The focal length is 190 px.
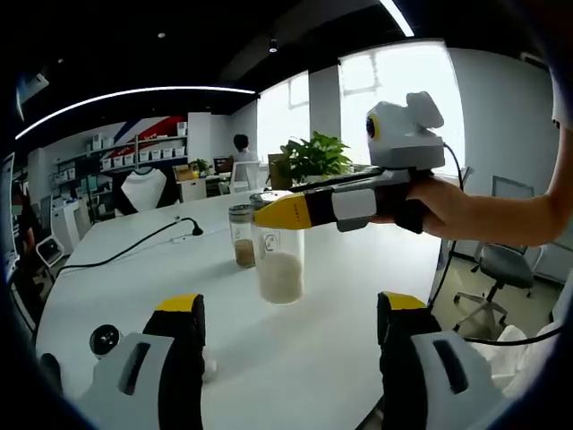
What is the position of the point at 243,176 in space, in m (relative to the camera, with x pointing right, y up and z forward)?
(-0.640, 0.474, 2.390)

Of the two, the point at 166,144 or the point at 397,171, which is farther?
the point at 166,144

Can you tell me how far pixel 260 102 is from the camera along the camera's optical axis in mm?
3801

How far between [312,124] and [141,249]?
2.947m

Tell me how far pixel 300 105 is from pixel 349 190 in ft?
11.262

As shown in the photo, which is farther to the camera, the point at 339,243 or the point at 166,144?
the point at 166,144

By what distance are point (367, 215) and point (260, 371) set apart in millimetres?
196

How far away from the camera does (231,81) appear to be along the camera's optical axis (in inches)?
121.47

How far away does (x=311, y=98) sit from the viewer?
2.684 metres

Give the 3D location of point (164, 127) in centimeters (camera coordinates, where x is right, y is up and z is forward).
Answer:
(-334.2, 222.1, 369.1)

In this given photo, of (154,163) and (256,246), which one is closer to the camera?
(256,246)

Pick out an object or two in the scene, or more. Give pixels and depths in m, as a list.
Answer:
- white counter [340, 359]: 0.164 m

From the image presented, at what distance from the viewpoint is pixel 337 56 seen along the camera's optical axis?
208.5cm

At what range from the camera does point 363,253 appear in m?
0.414

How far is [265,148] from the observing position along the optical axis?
3.933m

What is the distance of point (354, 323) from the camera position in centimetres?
21.8

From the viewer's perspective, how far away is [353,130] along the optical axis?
2371 millimetres

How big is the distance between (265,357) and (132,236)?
622mm
